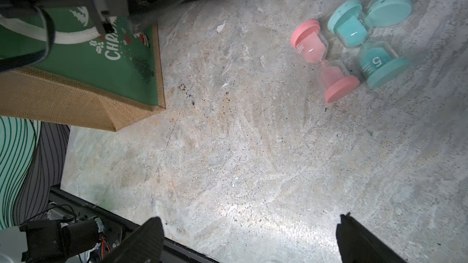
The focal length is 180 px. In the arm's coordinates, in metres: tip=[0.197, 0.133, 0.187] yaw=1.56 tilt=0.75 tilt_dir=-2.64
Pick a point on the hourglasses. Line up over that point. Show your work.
Hourglasses: pixel (312, 47)
Where the gripper would land: (300, 183)
Error right in the image ≈ 0.027 m
Error up in the image ≈ 0.172 m
Image right, in the arm's axes = (cos(yaw), sin(yaw)) = (cos(1.56), sin(1.56)) = (0.011, 1.000)
Image up, in the arm's axes = (-sin(yaw), cos(yaw)) = (-1.000, 0.011)
Move = error right × image right + error up × image up = 0.027 × (0.011, 1.000) + 0.172 × (-1.000, 0.011) = (-0.172, 0.029) m
Target = tip + move = (0.197, 0.133) + (-0.172, 0.029) = (0.025, 0.162) m
Length of the move = √((-0.172)² + 0.029²) = 0.174 m
Lined up before moving (within 0.02 m)? 0.174 ≥ 0.02, so no
